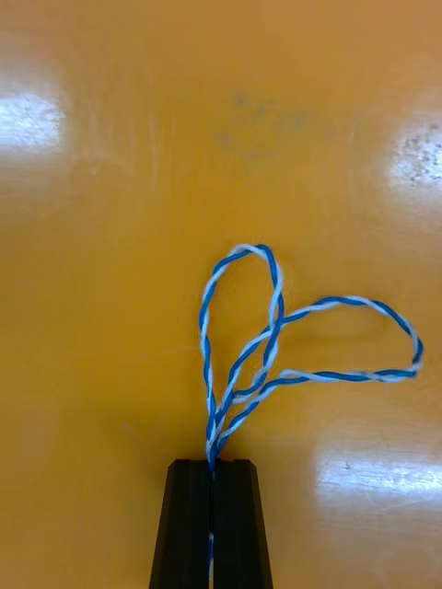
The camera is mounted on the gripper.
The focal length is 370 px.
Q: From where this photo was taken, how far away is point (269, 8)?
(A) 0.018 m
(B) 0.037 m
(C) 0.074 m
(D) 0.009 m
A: C
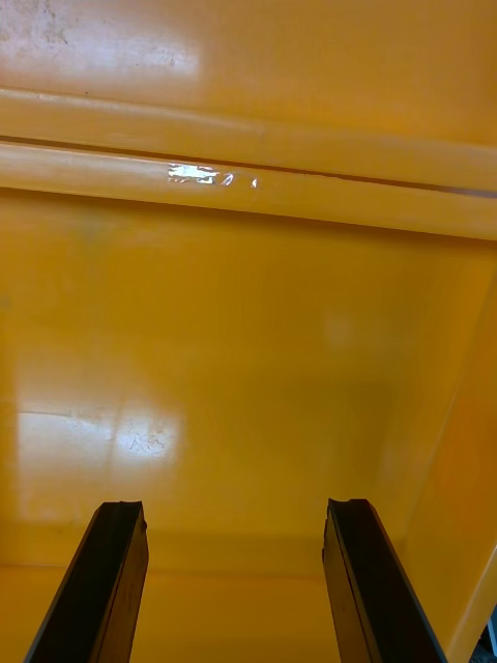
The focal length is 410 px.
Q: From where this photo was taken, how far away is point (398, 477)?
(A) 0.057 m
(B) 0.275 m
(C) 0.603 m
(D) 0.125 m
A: B
